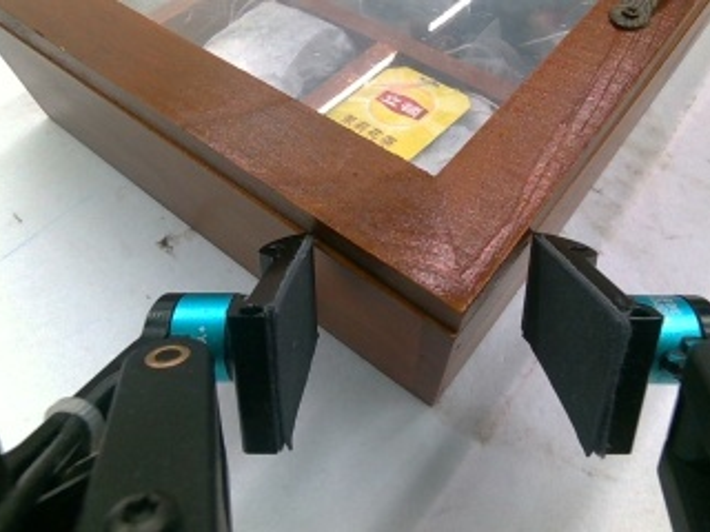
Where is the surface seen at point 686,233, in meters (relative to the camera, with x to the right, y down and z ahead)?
(0.116, -0.011, 0.161)

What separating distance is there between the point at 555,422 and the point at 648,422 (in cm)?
2.3

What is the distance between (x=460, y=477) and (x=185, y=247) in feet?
0.378

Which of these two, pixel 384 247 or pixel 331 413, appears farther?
pixel 331 413

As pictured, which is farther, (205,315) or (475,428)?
(475,428)

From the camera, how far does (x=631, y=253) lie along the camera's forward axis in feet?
0.518

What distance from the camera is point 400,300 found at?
0.083m

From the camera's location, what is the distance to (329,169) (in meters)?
0.089

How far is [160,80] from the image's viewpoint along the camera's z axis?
10.6 cm

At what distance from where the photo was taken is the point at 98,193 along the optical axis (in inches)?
7.25

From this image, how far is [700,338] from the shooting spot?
0.073 meters

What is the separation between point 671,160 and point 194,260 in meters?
0.181

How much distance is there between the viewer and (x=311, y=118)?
3.78 inches

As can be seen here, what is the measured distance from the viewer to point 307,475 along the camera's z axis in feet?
0.417

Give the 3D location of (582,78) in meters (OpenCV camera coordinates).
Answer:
(0.047, -0.039, 0.097)

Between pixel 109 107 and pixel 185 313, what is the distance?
7.6 centimetres

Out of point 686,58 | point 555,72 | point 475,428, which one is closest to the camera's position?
point 555,72
